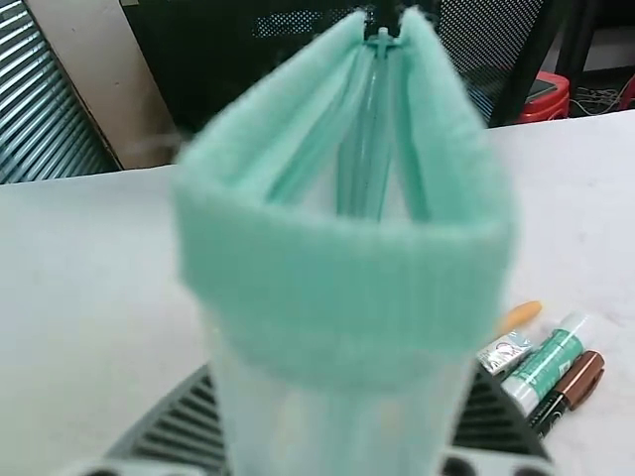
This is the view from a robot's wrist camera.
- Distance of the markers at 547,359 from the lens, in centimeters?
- The depth is 23.6 centimeters.
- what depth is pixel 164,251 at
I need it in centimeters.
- Roughly 32.5 centimeters from the viewpoint.
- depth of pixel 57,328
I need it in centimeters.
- 28.4 centimeters or so.
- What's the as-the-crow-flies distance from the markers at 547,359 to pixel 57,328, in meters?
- Straight line: 0.287 meters.
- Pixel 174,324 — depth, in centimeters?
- It's about 28.1 centimeters away.
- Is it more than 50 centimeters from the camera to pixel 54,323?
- no
